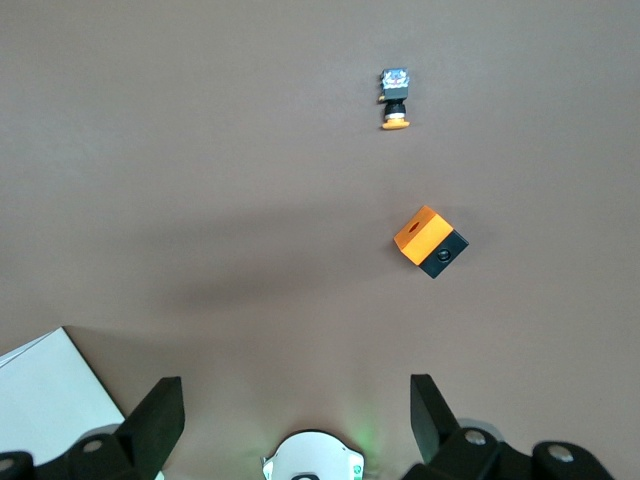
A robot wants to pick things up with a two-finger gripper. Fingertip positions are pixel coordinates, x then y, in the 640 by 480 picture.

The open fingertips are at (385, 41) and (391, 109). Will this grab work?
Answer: No

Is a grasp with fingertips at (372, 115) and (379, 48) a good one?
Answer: No

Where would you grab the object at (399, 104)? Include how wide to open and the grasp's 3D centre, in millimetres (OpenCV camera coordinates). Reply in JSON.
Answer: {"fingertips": [[372, 100], [412, 98]], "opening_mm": 57, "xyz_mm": [100, -202, 549]}

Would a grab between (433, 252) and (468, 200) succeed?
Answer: No

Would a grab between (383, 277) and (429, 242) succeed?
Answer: No

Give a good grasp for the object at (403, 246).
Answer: [[410, 264], [451, 219]]

